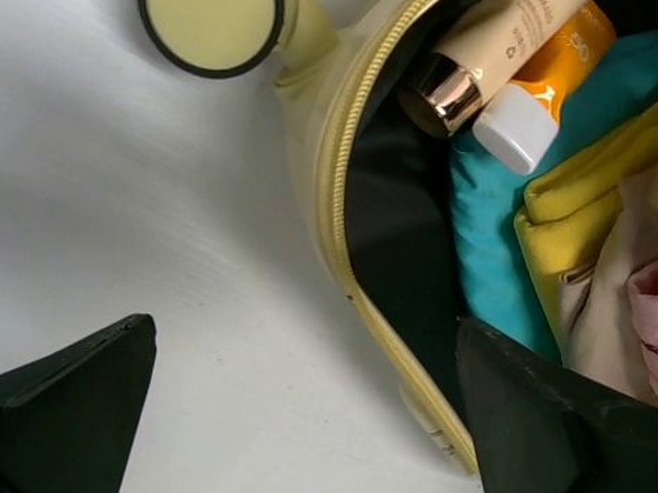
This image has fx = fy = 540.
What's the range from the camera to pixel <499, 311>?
about 328 mm
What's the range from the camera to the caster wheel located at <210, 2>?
about 202 mm
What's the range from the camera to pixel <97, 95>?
about 251 mm
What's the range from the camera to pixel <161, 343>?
about 314 mm
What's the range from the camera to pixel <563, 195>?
about 277 mm
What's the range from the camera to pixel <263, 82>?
about 271 mm
